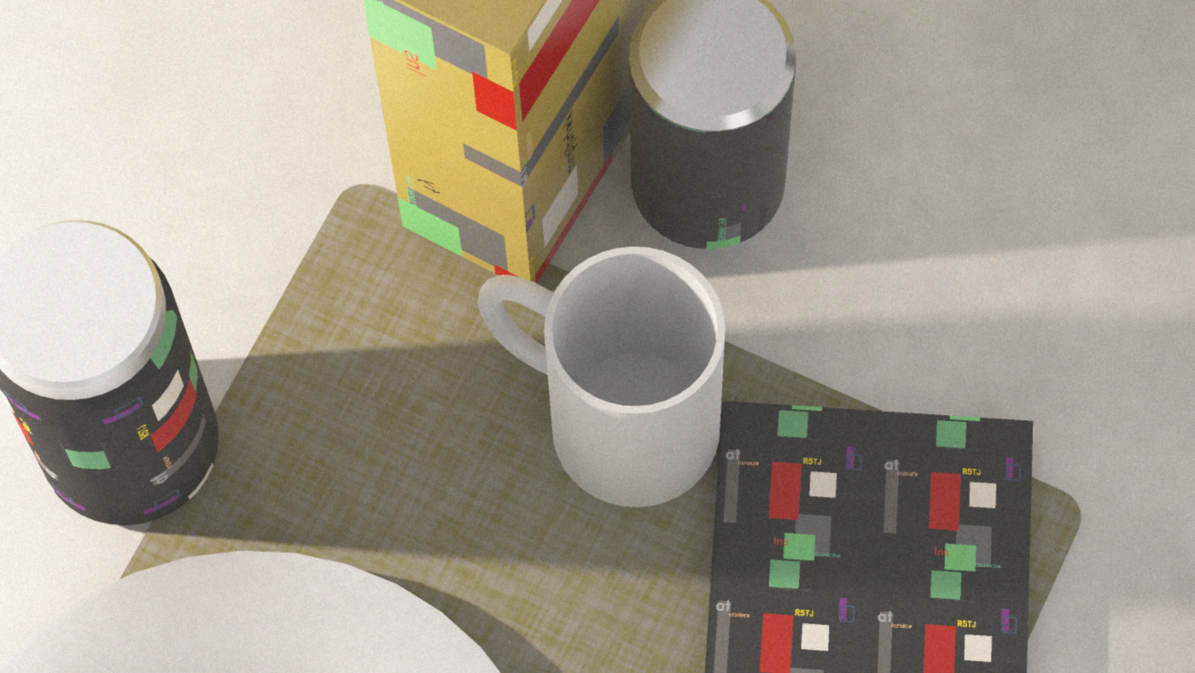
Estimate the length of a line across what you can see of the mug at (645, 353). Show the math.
Real size ~ 7.9 cm
Endpoints: (551, 405), (722, 312)
Size in pixels = sqrt((722 - 551)**2 + (405 - 312)**2) = 195 px
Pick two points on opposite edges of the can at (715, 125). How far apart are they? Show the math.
Real size ~ 6.4 cm
Endpoints: (630, 125), (789, 125)
Size in pixels = 789 - 630 = 159 px
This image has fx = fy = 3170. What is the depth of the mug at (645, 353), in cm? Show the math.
Distance = focal length * real size / size in pixels = 3170 * 7.9 / 195 = 128.4 cm
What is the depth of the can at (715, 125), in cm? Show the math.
Distance = focal length * real size / size in pixels = 3170 * 6.4 / 159 = 127.6 cm
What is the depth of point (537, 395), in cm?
132.5
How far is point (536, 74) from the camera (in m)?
1.188
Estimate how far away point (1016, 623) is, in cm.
127.3
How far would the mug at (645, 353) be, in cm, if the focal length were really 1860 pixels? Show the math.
Distance = focal length * real size / size in pixels = 1860 * 7.9 / 195 = 75.4 cm
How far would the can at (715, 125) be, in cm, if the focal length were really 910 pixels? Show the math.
Distance = focal length * real size / size in pixels = 910 * 6.4 / 159 = 36.6 cm
